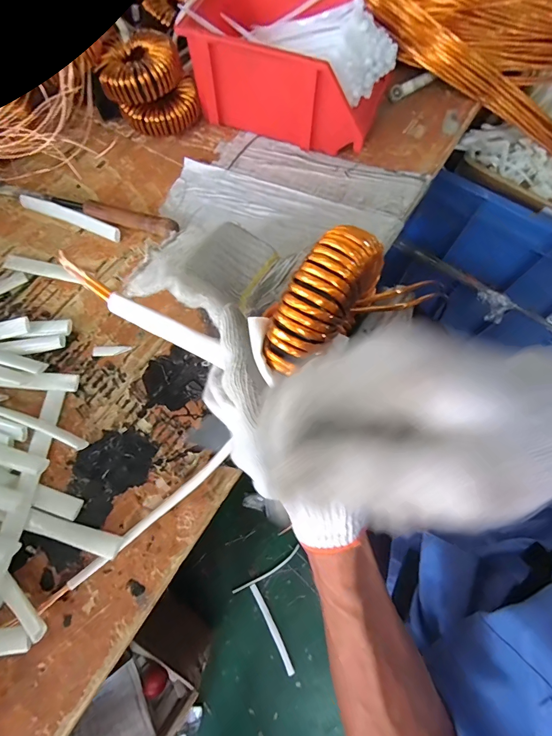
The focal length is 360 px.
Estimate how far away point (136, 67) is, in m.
0.46
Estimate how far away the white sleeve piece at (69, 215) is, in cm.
45.9
